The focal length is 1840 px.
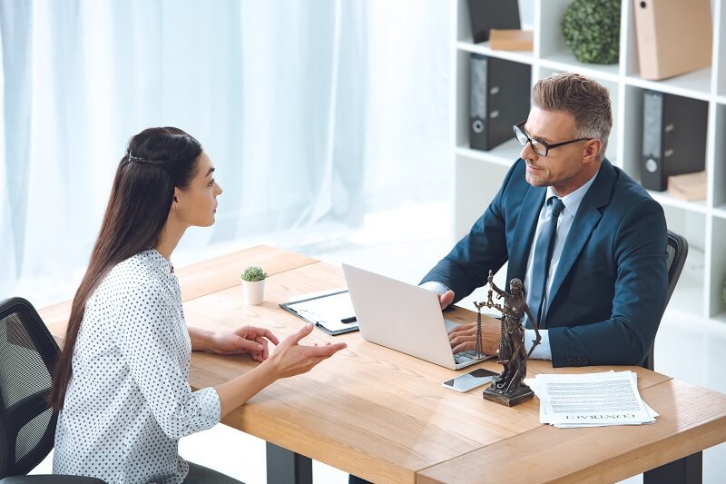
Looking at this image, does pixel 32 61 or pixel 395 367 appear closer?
pixel 395 367

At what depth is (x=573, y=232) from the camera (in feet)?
14.3

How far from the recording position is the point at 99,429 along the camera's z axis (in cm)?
365

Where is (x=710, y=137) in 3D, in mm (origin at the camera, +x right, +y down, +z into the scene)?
(1253, -377, 6642)

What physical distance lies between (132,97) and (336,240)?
143 centimetres

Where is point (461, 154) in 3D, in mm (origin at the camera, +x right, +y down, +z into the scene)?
(429, -380, 8026)

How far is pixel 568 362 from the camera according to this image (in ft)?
12.8

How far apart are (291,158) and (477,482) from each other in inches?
212

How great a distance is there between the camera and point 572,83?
431 cm

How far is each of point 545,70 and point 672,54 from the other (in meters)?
0.78

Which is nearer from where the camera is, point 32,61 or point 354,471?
point 354,471

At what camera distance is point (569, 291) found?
171 inches

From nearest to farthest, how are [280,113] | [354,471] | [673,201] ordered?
[354,471] < [673,201] < [280,113]

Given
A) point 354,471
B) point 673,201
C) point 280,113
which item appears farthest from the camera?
point 280,113

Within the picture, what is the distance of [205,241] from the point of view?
26.7ft

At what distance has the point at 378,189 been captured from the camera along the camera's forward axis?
9.14 meters

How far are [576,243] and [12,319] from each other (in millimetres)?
1368

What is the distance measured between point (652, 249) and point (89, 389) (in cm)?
134

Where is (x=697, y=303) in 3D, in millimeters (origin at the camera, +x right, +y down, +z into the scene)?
(1303, 241, 7173)

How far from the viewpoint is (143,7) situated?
7.47m

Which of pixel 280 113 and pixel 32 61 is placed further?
pixel 280 113

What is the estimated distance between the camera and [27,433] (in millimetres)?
3780

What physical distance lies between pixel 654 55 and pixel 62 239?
247cm
